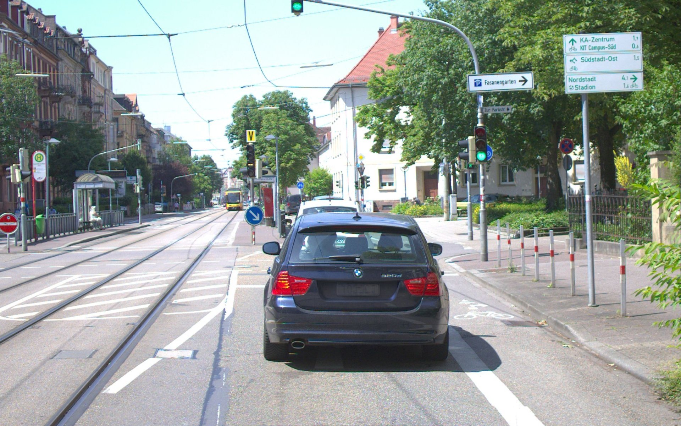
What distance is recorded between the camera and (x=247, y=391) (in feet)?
32.4

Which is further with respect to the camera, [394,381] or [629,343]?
[629,343]

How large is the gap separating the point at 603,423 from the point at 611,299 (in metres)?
8.50

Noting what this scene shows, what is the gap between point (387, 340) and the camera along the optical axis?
1044 centimetres

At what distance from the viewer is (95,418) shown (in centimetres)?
846

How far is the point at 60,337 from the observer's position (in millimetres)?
13641

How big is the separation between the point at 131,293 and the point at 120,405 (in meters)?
11.2

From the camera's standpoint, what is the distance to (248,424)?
27.8ft

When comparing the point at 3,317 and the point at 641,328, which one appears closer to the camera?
the point at 641,328

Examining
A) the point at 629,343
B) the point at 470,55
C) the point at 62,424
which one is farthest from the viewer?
the point at 470,55

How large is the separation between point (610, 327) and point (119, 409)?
6847 millimetres

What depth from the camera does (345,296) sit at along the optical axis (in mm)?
10572

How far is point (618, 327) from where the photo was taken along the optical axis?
13906 millimetres

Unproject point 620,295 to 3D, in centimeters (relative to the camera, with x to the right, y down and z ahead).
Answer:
(402, 123, 1734)

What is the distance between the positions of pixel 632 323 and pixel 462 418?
19.2ft

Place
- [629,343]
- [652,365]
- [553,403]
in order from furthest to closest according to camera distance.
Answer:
[629,343]
[652,365]
[553,403]

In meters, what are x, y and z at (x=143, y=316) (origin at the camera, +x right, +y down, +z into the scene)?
(-2.53, 1.39, 15.76)

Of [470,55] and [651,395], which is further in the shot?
[470,55]

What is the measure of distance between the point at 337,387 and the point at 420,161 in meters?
66.5

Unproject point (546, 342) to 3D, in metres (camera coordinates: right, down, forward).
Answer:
(2.31, 1.47, 13.49)

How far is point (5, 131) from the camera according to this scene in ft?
230

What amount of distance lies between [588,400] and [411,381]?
171 centimetres

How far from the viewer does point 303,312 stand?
417 inches
